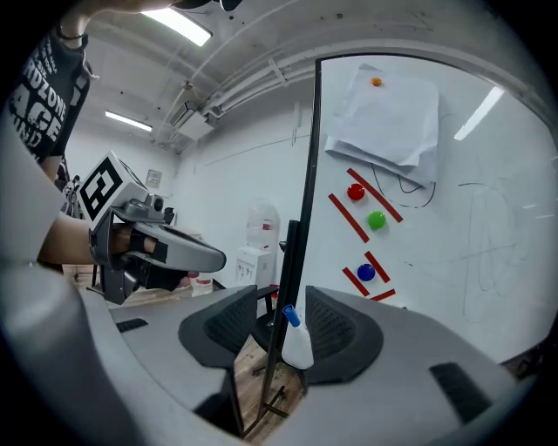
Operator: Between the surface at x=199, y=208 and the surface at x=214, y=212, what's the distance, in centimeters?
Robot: around 60.6 cm
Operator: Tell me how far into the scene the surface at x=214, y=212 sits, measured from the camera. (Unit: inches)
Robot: around 80.7 in
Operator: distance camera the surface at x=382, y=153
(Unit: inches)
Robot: around 7.1 in
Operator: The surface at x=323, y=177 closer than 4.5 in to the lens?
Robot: no
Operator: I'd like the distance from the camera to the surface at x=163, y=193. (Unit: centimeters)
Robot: around 320.3 cm
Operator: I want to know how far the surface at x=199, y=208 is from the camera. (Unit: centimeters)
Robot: around 235.9 cm
